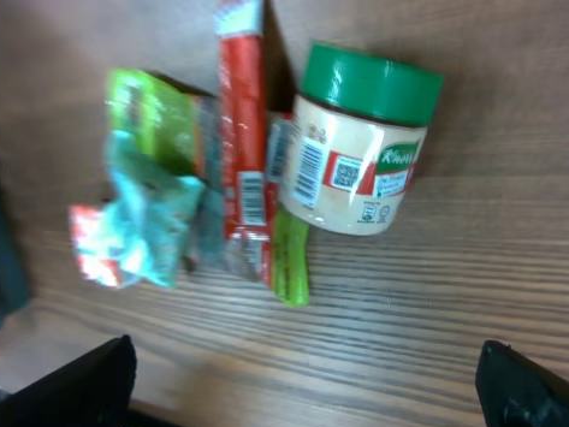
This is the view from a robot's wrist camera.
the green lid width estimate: 2.3 centimeters
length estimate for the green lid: 6.2 centimeters
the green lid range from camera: 16.4 centimeters
